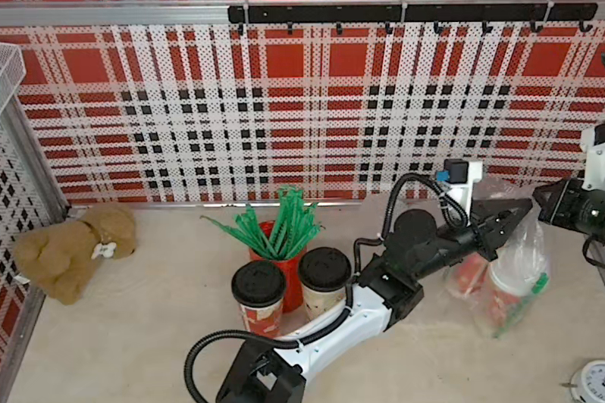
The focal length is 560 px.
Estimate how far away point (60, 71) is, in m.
1.012
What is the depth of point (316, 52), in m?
0.995
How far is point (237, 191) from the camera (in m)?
1.271
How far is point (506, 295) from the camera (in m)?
0.847
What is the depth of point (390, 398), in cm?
94.5
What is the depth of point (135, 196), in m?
1.258
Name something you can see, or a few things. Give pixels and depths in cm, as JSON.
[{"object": "brown teddy bear", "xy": [61, 258], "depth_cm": 99.3}, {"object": "black hook rail", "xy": [327, 13], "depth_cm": 89.6}]
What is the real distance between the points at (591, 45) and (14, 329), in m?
1.194
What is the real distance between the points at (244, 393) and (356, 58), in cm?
64.4
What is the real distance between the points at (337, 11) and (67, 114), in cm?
56.3
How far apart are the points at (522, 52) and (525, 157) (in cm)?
26.2
